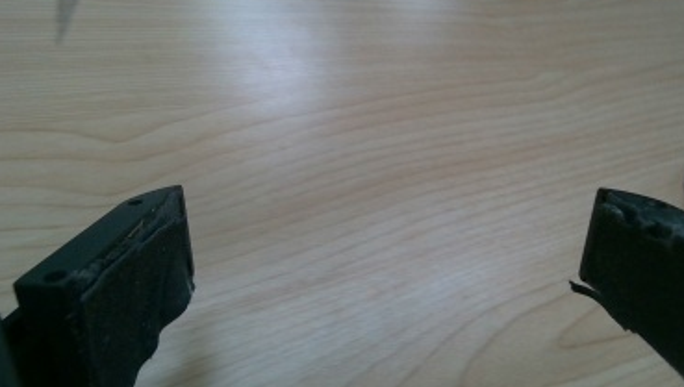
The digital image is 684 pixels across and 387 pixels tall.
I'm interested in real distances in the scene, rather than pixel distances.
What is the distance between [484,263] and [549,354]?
0.034 metres

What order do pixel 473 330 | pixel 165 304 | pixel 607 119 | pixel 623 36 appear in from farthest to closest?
pixel 623 36 > pixel 607 119 > pixel 473 330 > pixel 165 304

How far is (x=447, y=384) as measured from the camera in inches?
4.50

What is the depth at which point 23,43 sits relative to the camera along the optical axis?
0.568 ft

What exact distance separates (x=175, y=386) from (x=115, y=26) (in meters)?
0.170

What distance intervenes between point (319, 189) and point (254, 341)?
0.060 metres

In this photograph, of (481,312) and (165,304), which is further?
(481,312)

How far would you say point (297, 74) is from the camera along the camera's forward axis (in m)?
0.193

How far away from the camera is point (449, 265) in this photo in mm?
140

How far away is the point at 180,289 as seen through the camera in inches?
3.36

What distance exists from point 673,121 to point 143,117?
0.276 meters

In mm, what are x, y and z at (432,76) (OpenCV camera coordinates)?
(48, -61, 211)

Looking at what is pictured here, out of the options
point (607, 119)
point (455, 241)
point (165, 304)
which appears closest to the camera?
point (165, 304)

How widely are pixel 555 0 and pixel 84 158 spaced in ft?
1.092

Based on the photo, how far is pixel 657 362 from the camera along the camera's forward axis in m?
0.130

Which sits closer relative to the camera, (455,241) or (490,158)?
(455,241)

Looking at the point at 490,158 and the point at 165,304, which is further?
the point at 490,158

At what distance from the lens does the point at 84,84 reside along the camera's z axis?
16.4 centimetres

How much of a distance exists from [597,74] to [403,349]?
0.729 ft

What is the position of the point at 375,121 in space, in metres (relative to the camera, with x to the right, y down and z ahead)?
(0.015, -0.032, 0.181)

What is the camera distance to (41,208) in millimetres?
127

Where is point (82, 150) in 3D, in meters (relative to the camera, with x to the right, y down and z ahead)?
(-0.093, -0.015, 0.143)

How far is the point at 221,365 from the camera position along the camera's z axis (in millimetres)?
108
